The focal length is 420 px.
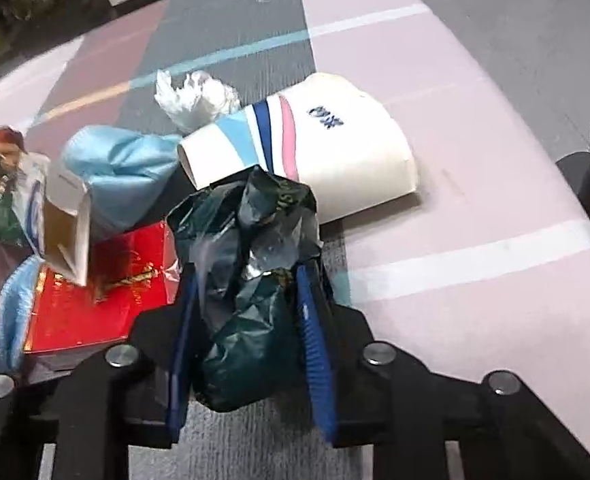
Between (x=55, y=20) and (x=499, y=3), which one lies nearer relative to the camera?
(x=499, y=3)

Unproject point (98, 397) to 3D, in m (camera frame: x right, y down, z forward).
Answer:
(-0.033, 0.029, 0.065)

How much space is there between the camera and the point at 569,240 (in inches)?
5.84

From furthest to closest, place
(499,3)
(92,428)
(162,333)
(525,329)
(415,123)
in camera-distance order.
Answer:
(499,3)
(415,123)
(525,329)
(162,333)
(92,428)

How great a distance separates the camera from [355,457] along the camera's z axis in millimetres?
130

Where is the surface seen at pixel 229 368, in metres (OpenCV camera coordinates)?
(-0.015, 0.032, 0.099)

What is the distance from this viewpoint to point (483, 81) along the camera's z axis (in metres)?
0.21

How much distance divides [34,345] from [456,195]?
0.20 m

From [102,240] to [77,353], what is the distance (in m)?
0.06

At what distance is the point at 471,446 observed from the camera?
0.07 m

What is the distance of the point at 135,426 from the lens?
6.7cm

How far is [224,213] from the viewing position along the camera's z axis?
121 millimetres

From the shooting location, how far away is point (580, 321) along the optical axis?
13.1cm

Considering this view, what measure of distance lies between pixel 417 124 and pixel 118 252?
161 mm

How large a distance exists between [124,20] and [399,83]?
14.80 inches

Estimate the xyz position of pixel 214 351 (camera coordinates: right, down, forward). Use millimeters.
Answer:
(-19, 28, 101)

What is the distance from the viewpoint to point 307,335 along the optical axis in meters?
0.10

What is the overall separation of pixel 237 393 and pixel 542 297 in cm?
11.7

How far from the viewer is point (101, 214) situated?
194 mm

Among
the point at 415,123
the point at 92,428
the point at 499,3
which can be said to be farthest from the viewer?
the point at 499,3

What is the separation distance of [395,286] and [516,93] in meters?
0.79

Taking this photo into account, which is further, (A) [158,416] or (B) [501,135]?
(B) [501,135]

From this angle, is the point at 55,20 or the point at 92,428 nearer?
the point at 92,428
